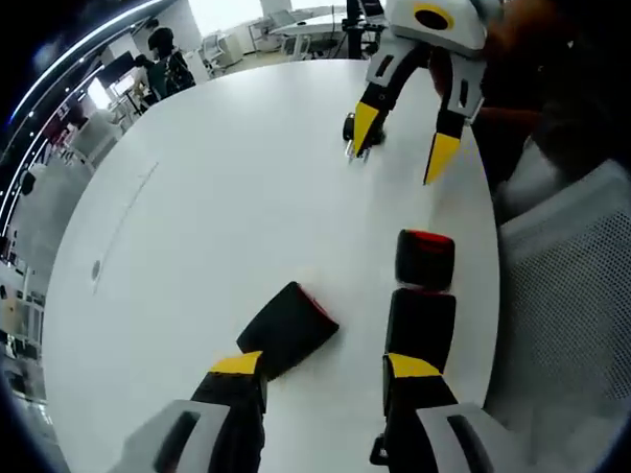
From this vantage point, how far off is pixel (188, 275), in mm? 211mm.
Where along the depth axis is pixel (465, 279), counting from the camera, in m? Roughly 0.168m from the viewpoint.
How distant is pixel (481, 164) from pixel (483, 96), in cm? Around 15.2cm.
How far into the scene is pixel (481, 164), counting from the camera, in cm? I'd estimate 22.9cm.
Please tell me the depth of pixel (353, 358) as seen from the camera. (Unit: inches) Approximately 6.1in.
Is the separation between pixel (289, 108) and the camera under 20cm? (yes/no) No
